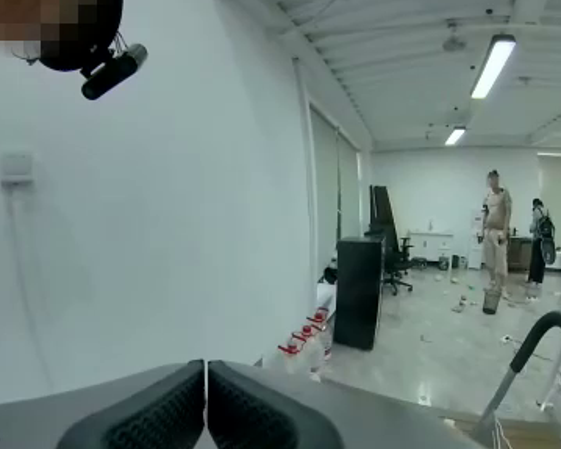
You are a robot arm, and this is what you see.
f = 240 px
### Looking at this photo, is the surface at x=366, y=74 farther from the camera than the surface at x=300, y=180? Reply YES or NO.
YES

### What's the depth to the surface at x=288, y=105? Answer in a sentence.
Along the camera's viewing axis, the surface at x=288, y=105 is 1.75 metres out.

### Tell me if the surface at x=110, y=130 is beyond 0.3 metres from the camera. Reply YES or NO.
YES

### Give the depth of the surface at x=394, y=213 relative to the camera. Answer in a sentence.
Along the camera's viewing axis, the surface at x=394, y=213 is 5.21 metres out.

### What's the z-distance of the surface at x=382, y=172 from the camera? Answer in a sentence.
The camera depth at the surface at x=382, y=172 is 5.28 metres.

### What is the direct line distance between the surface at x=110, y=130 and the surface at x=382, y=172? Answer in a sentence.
The straight-line distance between the surface at x=110, y=130 and the surface at x=382, y=172 is 5.50 metres.

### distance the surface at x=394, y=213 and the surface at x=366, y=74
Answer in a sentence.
The actual distance between the surface at x=394, y=213 and the surface at x=366, y=74 is close to 3.29 metres.

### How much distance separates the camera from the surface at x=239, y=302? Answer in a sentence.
The range from the camera to the surface at x=239, y=302 is 1.18 metres.

